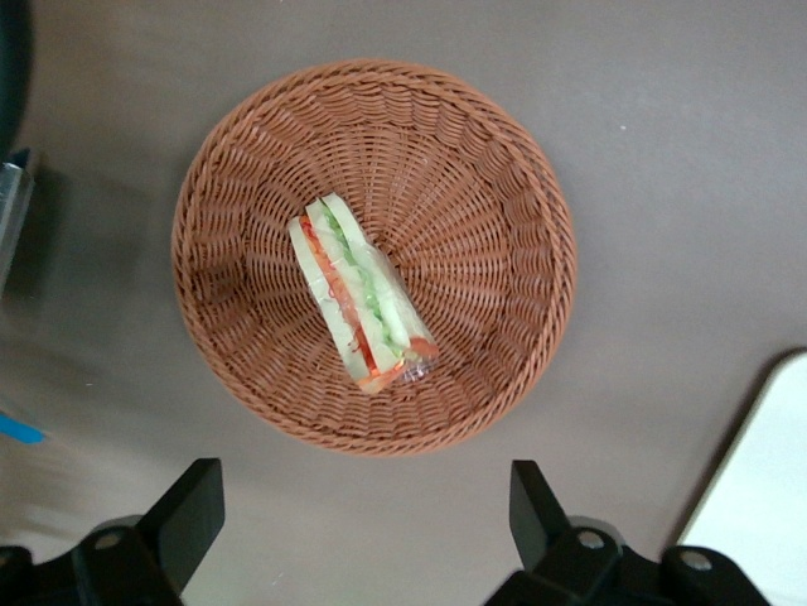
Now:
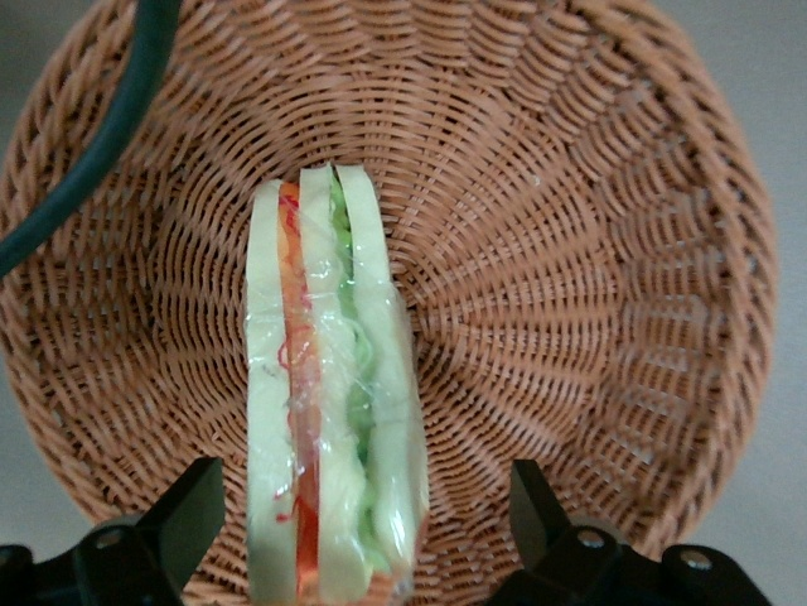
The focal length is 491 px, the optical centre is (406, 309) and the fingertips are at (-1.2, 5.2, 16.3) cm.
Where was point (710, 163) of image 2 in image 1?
[531, 179]
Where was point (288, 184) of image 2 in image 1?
[302, 217]
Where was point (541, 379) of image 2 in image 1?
[472, 295]
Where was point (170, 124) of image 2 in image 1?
[233, 212]
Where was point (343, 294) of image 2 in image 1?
[347, 257]
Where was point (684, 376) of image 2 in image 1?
[539, 286]
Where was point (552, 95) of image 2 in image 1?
[459, 140]
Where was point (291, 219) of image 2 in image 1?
[310, 233]
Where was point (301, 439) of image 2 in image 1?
[350, 320]
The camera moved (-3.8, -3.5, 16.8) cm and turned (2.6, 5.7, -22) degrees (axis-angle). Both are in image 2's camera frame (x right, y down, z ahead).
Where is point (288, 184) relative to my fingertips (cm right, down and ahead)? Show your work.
In image 1: (302, 217)
Lens distortion: small, but the shift is too small to rely on once the turn is undone
Depth by eye ≈ 18.9 cm
Right of the camera = (x − centre x) × depth / focal length = (288 − 406) × 18.9 / 491 = -4.5 cm
Down from the camera = (y − centre y) × depth / focal length = (184 − 309) × 18.9 / 491 = -4.8 cm
From the fingertips = (right, down, depth) − fingertips = (-4.5, -4.8, 18.9) − (-1.2, 5.2, 16.3) = (-3.3, -10.0, 2.6) cm
Is that point where the fingertips would close? no
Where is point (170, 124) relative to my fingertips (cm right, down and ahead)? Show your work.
In image 1: (233, 212)
Lens distortion: small
Corrected for the turn = (233, 212) rotated by (-2.6, -5.7, 22) degrees = (226, 163)
Shift in x = 226 − 170 = 56 px
Pixels from centre = 226 − 406 = -180 px
Depth = (focal length × move right − pixels from centre × move ahead) / shift = (491 × (-3.8) − (-180) × 16.8) / 56 = (-1865.8 − (-3024)) / 56 = 1158.2 / 56 = 20.7 cm
Right of the camera ≈ -10.1 cm
Down from the camera ≈ -7.9 cm
From the fingertips = (right, down, depth) − fingertips = (-10.1, -7.9, 20.7) − (-1.2, 5.2, 16.3) = (-8.9, -13.1, 4.4) cm
Is that point where the fingertips would close? no
